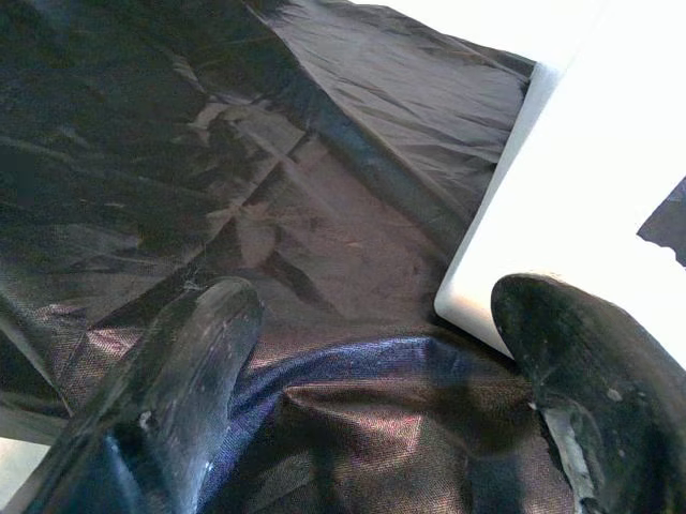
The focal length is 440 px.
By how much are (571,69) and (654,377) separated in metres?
0.063

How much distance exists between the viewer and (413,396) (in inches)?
4.46

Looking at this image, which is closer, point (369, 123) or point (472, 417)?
point (472, 417)

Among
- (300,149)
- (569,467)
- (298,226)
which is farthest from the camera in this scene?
(300,149)

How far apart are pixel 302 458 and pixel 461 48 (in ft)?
1.659

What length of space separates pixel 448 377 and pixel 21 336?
10.7cm

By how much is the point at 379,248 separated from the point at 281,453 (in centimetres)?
8.3

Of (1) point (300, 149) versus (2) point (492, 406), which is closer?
(2) point (492, 406)

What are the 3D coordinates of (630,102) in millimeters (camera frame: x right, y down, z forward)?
(57, -29, 85)

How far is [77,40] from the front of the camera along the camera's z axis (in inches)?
10.94

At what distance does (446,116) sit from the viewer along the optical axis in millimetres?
333

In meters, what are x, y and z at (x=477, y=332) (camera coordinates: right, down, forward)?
(0.038, 0.023, 0.123)

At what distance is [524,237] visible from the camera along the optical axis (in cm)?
10.4

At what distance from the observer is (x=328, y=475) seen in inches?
3.95

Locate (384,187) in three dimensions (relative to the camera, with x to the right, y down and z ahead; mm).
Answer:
(19, -31, 209)

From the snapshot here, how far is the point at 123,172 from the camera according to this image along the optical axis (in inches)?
6.80

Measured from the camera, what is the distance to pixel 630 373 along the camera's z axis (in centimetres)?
6.2

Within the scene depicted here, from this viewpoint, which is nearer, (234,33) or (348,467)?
(348,467)

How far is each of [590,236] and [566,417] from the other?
1.74 inches

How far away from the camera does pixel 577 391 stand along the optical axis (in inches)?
2.88

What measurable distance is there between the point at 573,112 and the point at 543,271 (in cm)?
3.7

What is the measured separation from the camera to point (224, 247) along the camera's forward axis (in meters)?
0.145

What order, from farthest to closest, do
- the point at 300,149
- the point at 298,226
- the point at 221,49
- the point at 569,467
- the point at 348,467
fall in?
1. the point at 221,49
2. the point at 300,149
3. the point at 298,226
4. the point at 348,467
5. the point at 569,467
